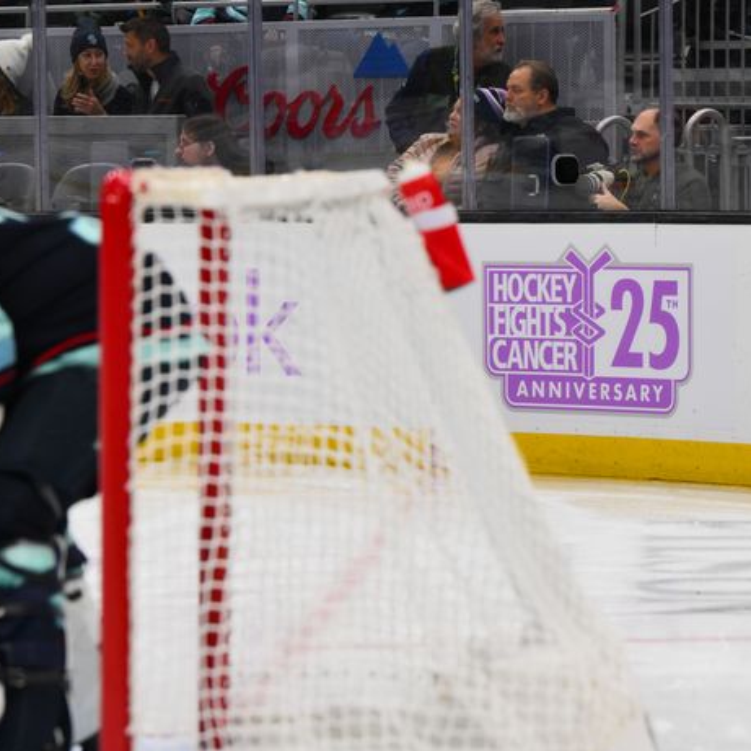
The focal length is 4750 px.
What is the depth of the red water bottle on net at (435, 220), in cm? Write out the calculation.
Edges: (407, 166), (468, 287)
Real size: about 20.5 cm
Size in pixels = sqrt((468 - 407)^2 + (287 - 166)^2) = 136 px
Distance = focal length * real size / size in pixels = 4750 * 20.5 / 136 = 716.0 cm
